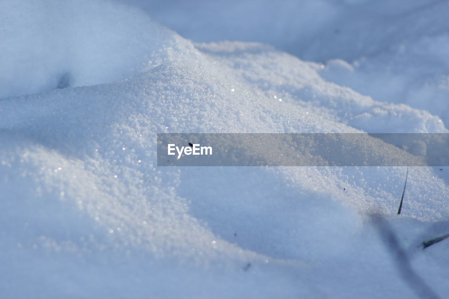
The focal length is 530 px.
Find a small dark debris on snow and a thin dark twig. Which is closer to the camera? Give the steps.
Small dark debris on snow: pixel (403, 192), depth ≈ 42.0 cm
Thin dark twig: pixel (402, 259), depth ≈ 37.1 cm
Depths: 37.1 < 42.0
Answer: thin dark twig
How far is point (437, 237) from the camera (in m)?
0.385
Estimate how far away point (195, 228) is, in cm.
36.4
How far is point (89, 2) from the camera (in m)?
0.497
